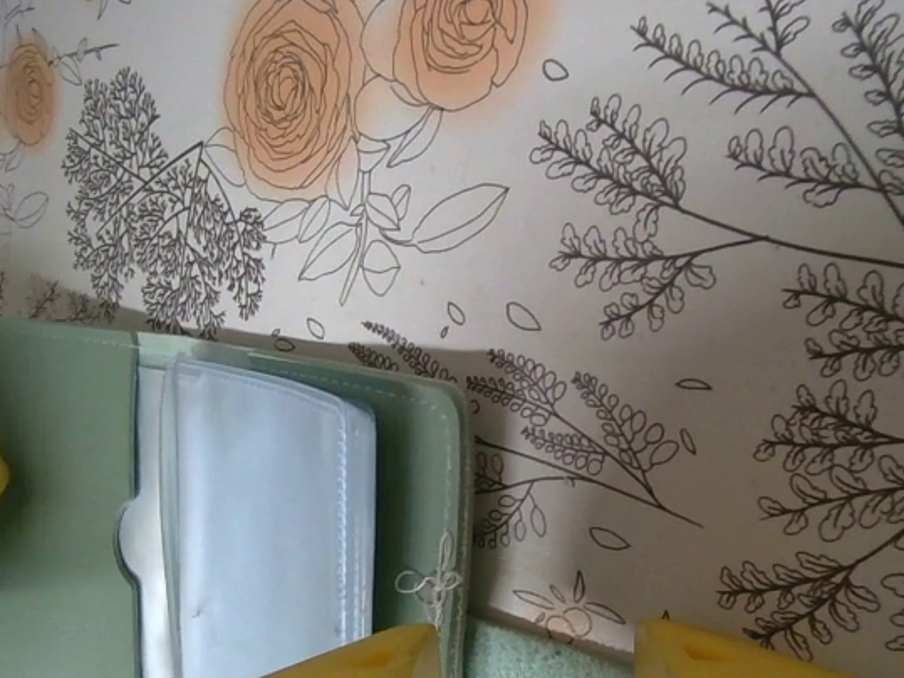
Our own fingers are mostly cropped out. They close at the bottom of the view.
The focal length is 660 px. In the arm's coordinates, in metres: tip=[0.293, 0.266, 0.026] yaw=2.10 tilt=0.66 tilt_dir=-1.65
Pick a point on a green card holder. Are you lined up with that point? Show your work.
Green card holder: pixel (61, 381)
Spot straight below the gripper: (581, 620)
Offset right in the image ≈ -0.146 m
Offset up in the image ≈ 0.036 m
Image right, in the arm's axes = (cos(yaw), sin(yaw)) = (cos(2.10), sin(2.10)) = (-0.505, 0.863)
Image up, in the arm's axes = (-sin(yaw), cos(yaw)) = (-0.863, -0.505)
Move = offset right × image right + offset up × image up = -0.146 × (-0.505, 0.863) + 0.036 × (-0.863, -0.505) = (0.043, -0.144) m
Target = tip + move = (0.293, 0.266) + (0.043, -0.144) = (0.336, 0.122) m
Length of the move = √(0.043² + (-0.144)²) = 0.150 m
Lined up (within 0.02 m)? 0.150 ≥ 0.02, so no
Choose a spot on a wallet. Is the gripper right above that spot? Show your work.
Wallet: pixel (374, 558)
Spot straight below the gripper: (581, 620)
Offset right in the image ≈ -0.040 m
Offset up in the image ≈ 0.005 m
Image right, in the arm's axes = (cos(yaw), sin(yaw)) = (cos(2.10), sin(2.10)) = (-0.505, 0.863)
Image up, in the arm's axes = (-sin(yaw), cos(yaw)) = (-0.863, -0.505)
Move = offset right × image right + offset up × image up = -0.040 × (-0.505, 0.863) + 0.005 × (-0.863, -0.505) = (0.016, -0.037) m
Target = tip + move = (0.293, 0.266) + (0.016, -0.037) = (0.309, 0.229) m
Length of the move = √(0.016² + (-0.037)²) = 0.040 m
Lined up (within 0.02 m)? 0.040 ≥ 0.02, so no
